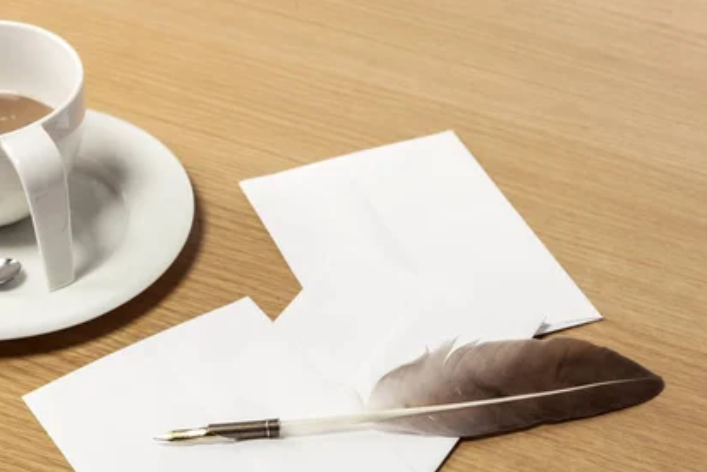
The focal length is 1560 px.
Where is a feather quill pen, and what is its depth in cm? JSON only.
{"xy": [474, 393], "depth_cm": 60.8}
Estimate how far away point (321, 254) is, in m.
0.670
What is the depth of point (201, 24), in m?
0.795
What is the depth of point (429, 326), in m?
0.637
